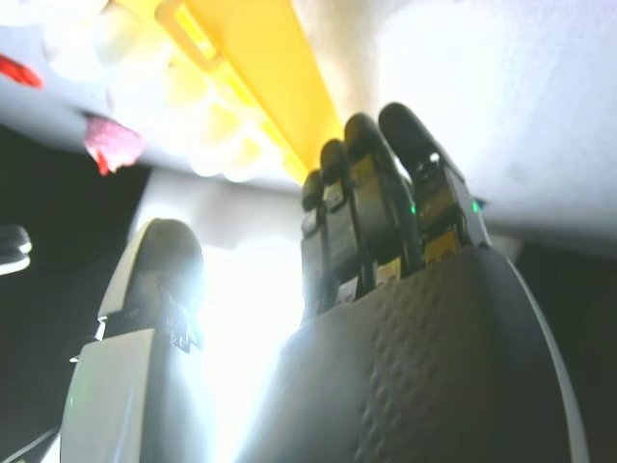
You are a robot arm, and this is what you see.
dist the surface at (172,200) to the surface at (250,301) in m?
~0.228 meters
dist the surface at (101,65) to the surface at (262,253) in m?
~0.330 meters
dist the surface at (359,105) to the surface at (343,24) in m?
~0.063 meters
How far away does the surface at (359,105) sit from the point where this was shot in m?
~0.218 meters
